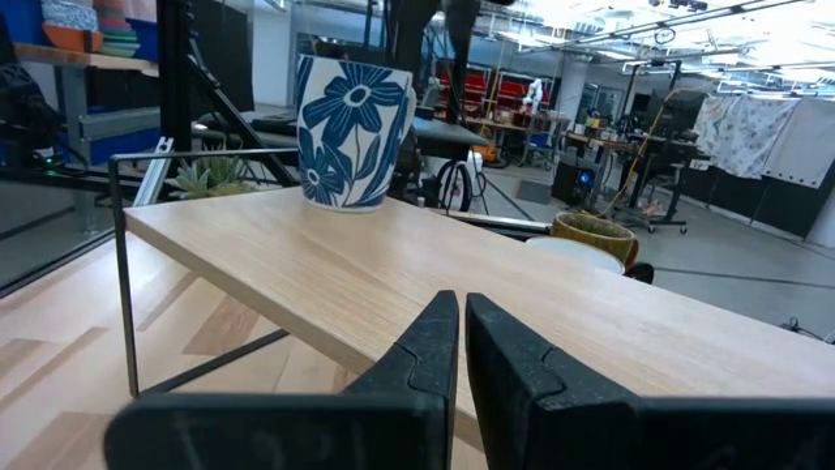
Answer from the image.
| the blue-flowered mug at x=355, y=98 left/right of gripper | Left |
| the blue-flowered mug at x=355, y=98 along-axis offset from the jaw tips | 20.9 cm |
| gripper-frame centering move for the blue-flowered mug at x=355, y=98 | Left by 5.5 cm / up by 4.3 cm |
